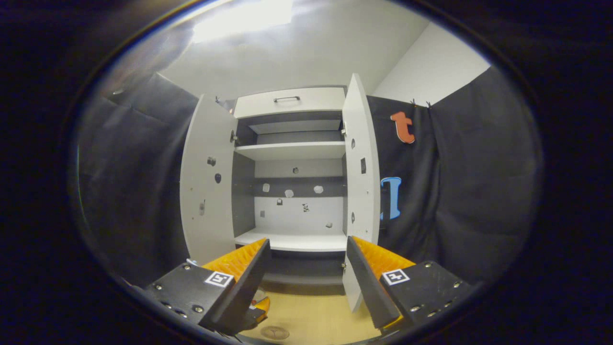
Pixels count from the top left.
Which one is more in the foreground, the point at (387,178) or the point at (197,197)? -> The point at (197,197)
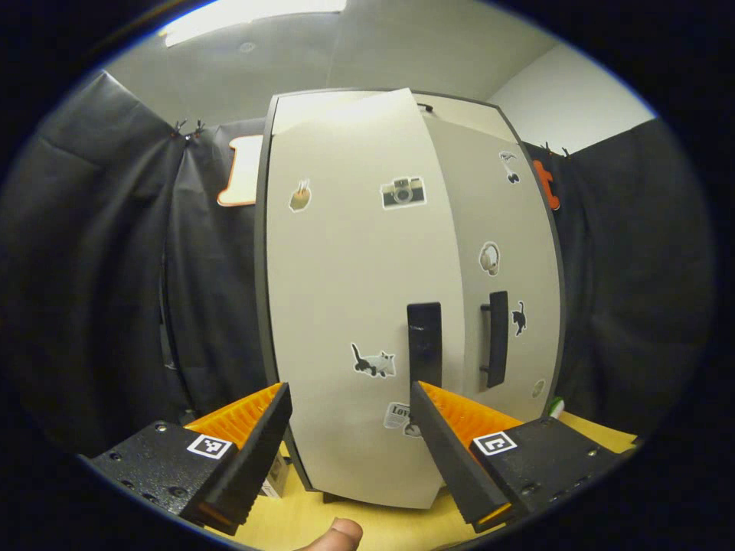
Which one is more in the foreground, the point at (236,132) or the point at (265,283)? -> The point at (265,283)
